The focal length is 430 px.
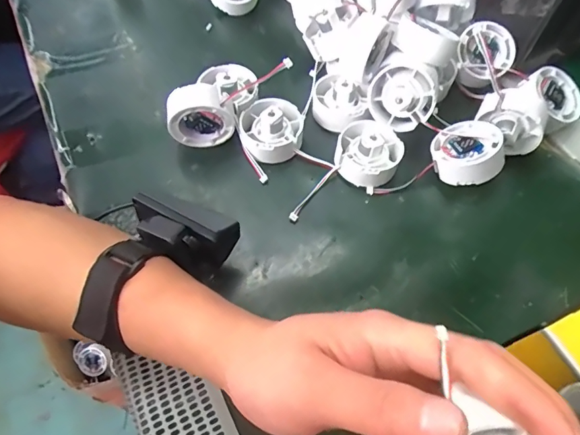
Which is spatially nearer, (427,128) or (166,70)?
(427,128)

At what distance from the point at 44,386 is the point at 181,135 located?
0.958 meters

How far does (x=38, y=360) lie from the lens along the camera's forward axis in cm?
102.7

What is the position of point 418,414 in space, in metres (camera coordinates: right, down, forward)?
(0.045, 0.069, 0.149)

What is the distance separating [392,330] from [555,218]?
0.247 meters

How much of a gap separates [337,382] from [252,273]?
16.9 cm

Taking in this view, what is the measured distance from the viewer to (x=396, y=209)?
35.5 centimetres

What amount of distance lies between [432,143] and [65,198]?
0.313m

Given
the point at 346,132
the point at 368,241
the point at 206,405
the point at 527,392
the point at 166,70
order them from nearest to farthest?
the point at 527,392 → the point at 206,405 → the point at 368,241 → the point at 346,132 → the point at 166,70

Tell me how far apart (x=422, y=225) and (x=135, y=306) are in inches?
8.96

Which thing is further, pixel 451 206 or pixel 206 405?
pixel 451 206

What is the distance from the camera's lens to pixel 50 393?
1.028 m

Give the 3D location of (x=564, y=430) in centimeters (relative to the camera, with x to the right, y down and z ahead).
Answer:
(8.7, 6.8, 13.5)

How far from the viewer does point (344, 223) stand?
34.6cm

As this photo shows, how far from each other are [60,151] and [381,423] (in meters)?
0.359

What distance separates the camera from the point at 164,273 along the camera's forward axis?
0.813 feet

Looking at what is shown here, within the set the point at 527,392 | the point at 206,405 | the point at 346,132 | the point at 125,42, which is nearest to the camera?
the point at 527,392

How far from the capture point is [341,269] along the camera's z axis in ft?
1.061

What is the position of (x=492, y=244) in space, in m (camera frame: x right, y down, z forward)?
(0.160, 0.021, 0.336)

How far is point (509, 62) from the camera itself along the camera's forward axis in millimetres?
401

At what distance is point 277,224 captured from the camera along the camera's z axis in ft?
1.139

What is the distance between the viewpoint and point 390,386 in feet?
0.520

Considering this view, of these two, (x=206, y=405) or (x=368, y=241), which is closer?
(x=206, y=405)
